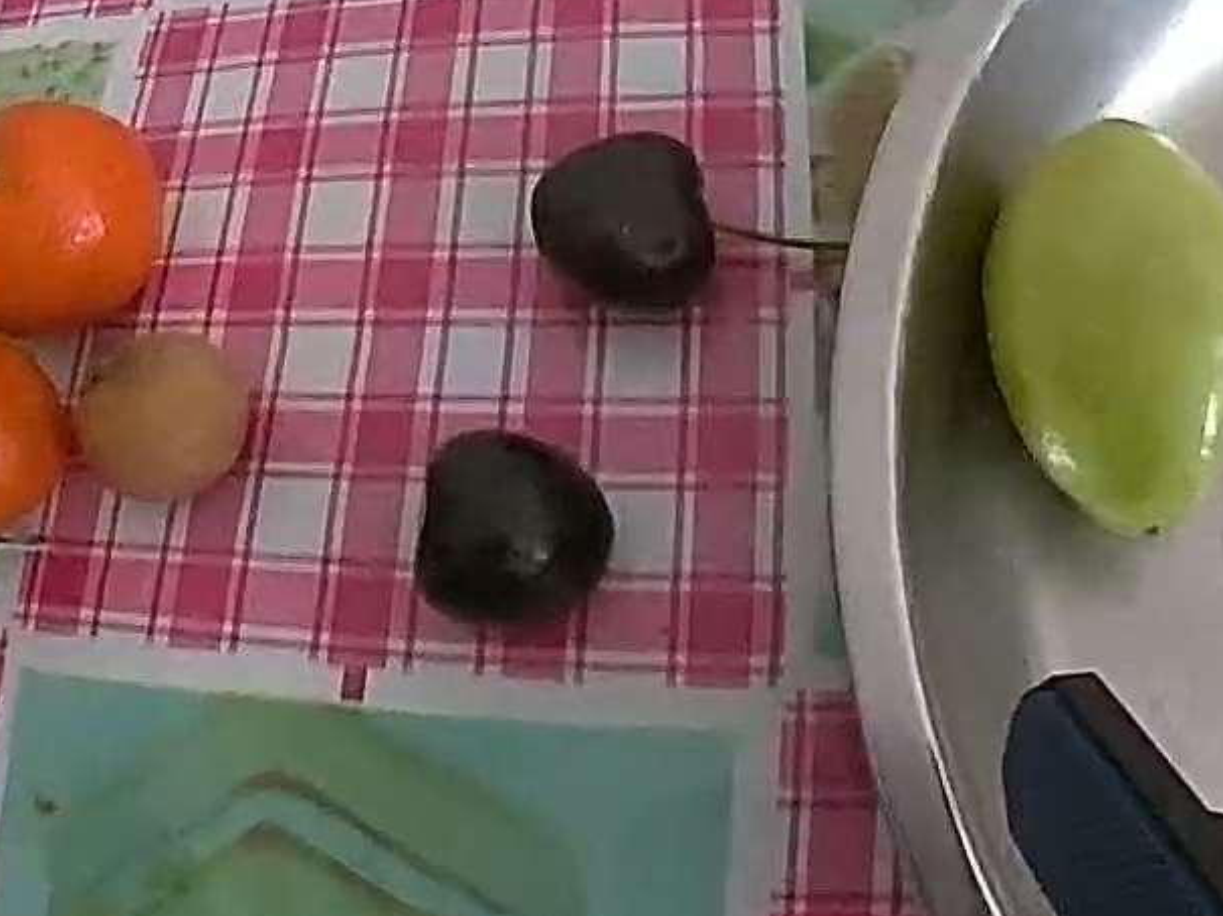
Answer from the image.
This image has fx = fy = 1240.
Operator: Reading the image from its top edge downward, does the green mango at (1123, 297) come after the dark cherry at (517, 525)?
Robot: No.
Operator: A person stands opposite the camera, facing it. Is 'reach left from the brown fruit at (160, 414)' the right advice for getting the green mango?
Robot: Yes.
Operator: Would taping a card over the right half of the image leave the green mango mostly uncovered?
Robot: No.
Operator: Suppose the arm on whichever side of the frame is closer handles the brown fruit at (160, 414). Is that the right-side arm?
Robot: No.
